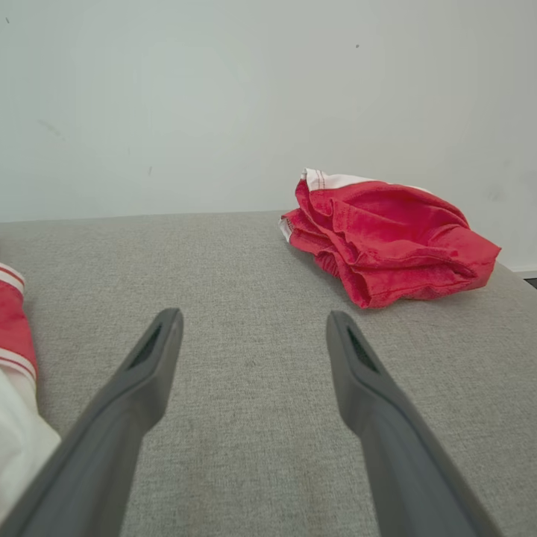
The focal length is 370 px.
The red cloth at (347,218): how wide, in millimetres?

I'd estimate 186 mm.

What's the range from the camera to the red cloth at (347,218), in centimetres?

Estimated at 32.3 cm.

